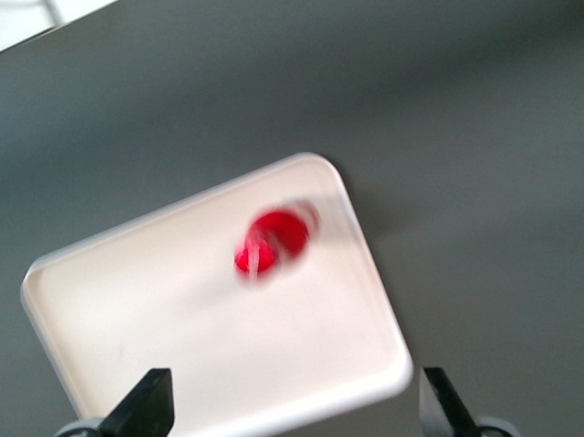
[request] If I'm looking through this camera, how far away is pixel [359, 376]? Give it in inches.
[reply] Close to 18.0 inches.
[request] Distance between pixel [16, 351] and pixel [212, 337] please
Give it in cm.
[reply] About 23.6 centimetres apart.
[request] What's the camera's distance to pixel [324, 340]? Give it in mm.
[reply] About 458 millimetres.
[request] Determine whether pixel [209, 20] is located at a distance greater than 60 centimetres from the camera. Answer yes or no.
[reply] No.
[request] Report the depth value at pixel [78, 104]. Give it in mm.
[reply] Maybe 471 millimetres.
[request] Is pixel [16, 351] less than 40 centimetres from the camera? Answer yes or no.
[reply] No.
